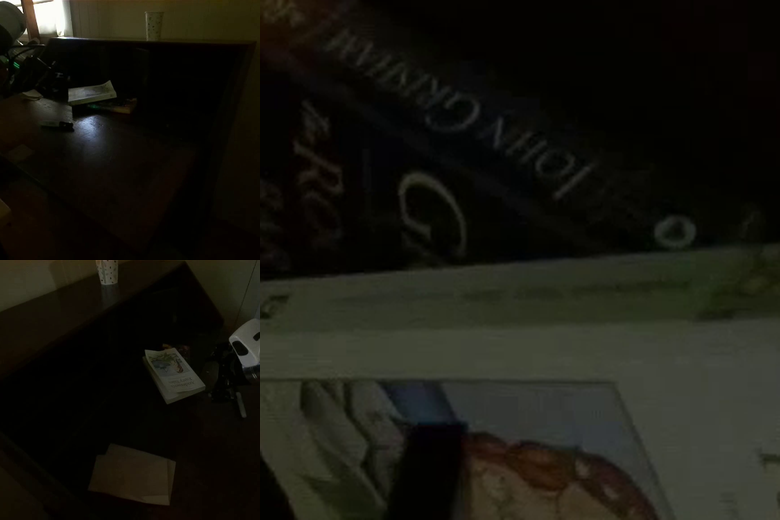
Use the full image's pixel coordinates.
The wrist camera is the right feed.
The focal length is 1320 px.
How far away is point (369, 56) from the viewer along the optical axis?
0.975ft

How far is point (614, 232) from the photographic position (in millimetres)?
255

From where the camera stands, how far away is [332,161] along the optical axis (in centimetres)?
30.3

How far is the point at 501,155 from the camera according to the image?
0.889 feet

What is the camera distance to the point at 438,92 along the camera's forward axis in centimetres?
28.6

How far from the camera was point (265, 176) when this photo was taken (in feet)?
1.078

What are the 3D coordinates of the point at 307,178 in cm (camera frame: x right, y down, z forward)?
(-5.0, -1.9, 31.5)

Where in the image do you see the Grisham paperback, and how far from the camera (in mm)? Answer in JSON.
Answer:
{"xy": [397, 120], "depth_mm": 283}

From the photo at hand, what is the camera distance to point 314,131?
0.302 metres

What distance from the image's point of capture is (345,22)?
12.02 inches

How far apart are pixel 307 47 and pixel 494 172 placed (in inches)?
2.46

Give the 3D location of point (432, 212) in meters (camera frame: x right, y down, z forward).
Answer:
(-0.019, -0.010, 0.284)
